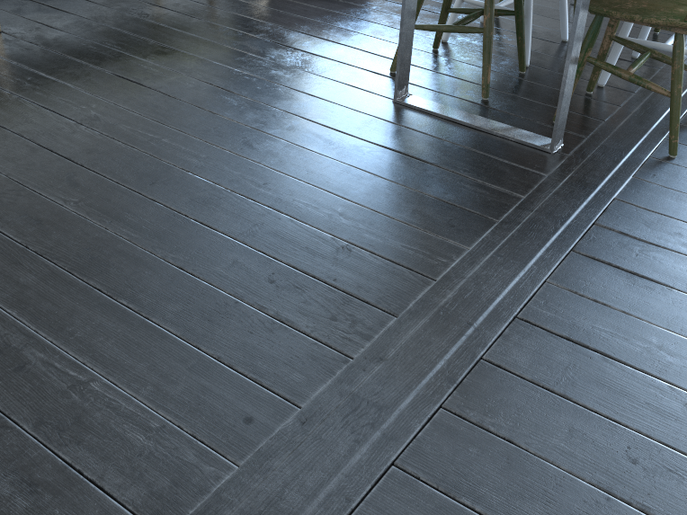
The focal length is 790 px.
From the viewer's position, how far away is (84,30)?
10.7 feet

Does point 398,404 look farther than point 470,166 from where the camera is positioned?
No

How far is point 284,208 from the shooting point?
217cm

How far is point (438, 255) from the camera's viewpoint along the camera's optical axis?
79.4 inches

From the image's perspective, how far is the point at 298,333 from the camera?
1748mm

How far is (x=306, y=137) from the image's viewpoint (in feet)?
8.33

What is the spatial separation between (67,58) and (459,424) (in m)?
2.19

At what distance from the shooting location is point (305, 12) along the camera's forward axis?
3.63 meters

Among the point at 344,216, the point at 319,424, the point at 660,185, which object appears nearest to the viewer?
the point at 319,424

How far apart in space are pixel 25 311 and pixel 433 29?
70.7 inches

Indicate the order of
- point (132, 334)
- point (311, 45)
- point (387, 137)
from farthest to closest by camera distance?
point (311, 45)
point (387, 137)
point (132, 334)

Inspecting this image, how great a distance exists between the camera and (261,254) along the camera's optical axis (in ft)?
6.50

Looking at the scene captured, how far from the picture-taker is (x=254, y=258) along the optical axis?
197 cm

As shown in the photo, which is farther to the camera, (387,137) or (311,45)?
(311,45)

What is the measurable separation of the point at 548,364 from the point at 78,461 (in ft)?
3.07

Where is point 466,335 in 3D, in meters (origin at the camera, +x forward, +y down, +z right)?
(1.76, 0.17, 0.27)

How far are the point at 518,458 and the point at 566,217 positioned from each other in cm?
89

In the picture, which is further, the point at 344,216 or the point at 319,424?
the point at 344,216

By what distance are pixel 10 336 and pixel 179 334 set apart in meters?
0.34

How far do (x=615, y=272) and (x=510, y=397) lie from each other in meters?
0.56

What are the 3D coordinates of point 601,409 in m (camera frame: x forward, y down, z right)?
(1.61, 0.30, 0.51)

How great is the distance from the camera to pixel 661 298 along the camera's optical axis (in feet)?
6.29

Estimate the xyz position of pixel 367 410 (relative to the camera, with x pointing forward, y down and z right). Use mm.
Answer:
(1569, 288, 46)
